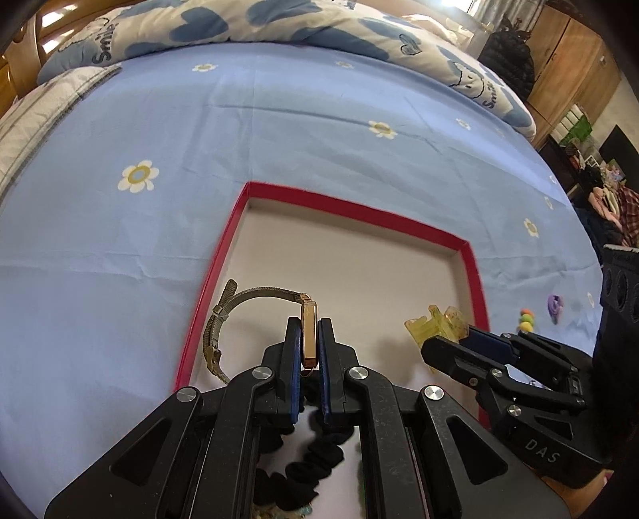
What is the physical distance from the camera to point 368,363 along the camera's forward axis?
156 millimetres

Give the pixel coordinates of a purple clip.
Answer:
(555, 305)

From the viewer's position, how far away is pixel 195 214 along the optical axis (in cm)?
18.4

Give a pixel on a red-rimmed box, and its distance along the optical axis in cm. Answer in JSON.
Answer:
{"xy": [222, 255], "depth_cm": 15.6}

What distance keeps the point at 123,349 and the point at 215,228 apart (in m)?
0.116

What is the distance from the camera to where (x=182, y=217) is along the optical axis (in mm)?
181

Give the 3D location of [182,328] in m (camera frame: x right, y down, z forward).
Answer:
(-0.082, 0.043, 0.142)

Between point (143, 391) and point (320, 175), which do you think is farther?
point (320, 175)

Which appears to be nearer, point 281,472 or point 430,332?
point 281,472

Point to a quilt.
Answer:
(279, 20)

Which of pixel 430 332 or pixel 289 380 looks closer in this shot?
pixel 289 380

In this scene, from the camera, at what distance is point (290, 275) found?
0.177 m

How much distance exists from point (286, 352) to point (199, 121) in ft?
0.932

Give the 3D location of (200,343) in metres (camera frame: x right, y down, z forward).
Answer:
(-0.065, 0.049, 0.134)

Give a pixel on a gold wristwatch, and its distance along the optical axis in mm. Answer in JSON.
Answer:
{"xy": [308, 331], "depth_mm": 111}

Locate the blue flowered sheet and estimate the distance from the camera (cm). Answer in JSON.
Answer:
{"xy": [279, 132], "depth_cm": 25.6}

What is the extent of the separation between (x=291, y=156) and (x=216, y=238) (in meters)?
0.122

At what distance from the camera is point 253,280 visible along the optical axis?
17.0 cm

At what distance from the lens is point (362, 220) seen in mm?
204

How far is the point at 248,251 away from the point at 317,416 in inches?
4.90

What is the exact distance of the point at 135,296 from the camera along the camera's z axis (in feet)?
0.466

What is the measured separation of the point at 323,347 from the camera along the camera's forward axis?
97mm
